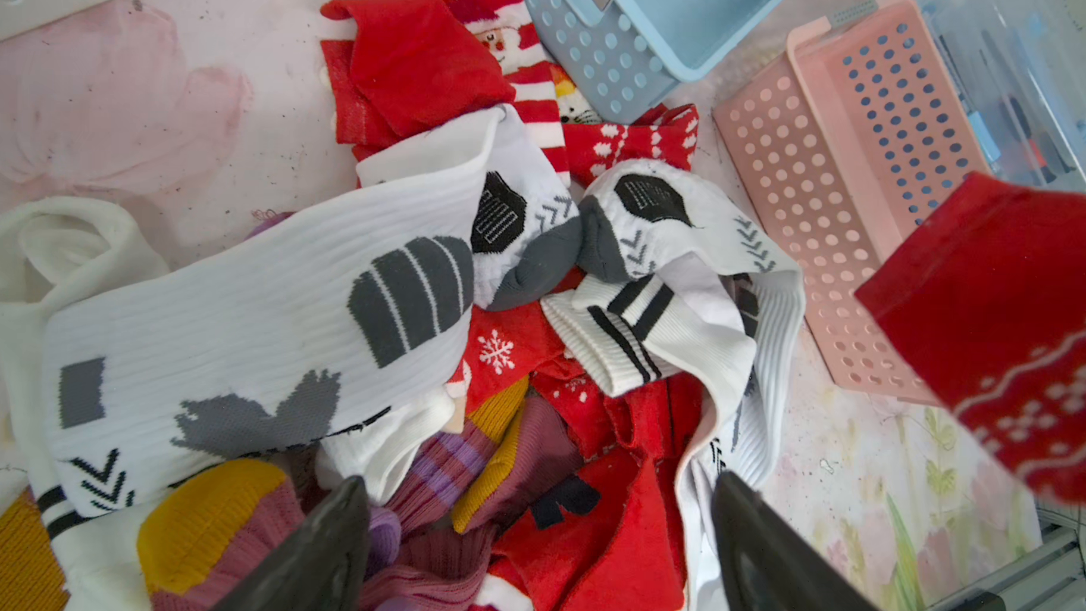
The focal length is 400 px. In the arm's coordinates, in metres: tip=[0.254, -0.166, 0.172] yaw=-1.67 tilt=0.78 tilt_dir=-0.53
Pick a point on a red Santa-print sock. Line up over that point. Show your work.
Red Santa-print sock: pixel (487, 3)
Going straight down, the gripper lands at: (449, 428)
Error right in the image: about 0.014 m
Error up in the image: about 0.256 m
Image right, in the arm's axes = (cos(yaw), sin(yaw)) = (cos(-1.67), sin(-1.67)) = (-0.099, -0.995)
Image up, in the arm's axes = (-sin(yaw), cos(yaw)) = (0.995, -0.099)
Move = error right * image right + error up * image up = 0.014 * (-0.099, -0.995) + 0.256 * (0.995, -0.099) = (0.253, -0.039) m
Target = tip + move = (0.254, -0.166) + (0.253, -0.039) = (0.507, -0.205) m
Distance to move = sqrt(0.253^2 + (-0.039)^2) = 0.256 m
Lined up before the move (within 0.02 m)? 0.256 >= 0.02, so no
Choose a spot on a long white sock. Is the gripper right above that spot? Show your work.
Long white sock: pixel (265, 350)
Going straight down, the gripper lands at: (449, 428)
Error right in the image: about -0.080 m
Error up in the image: about 0.034 m
Image right, in the arm's axes = (cos(yaw), sin(yaw)) = (cos(-1.67), sin(-1.67)) = (-0.099, -0.995)
Image up, in the arm's axes = (-sin(yaw), cos(yaw)) = (0.995, -0.099)
Move = error right * image right + error up * image up = -0.080 * (-0.099, -0.995) + 0.034 * (0.995, -0.099) = (0.042, 0.076) m
Target = tip + move = (0.254, -0.166) + (0.042, 0.076) = (0.296, -0.090) m
Distance to move = sqrt(0.042^2 + 0.076^2) = 0.087 m
Lined up (within 0.02 m)? 0.087 >= 0.02, so no
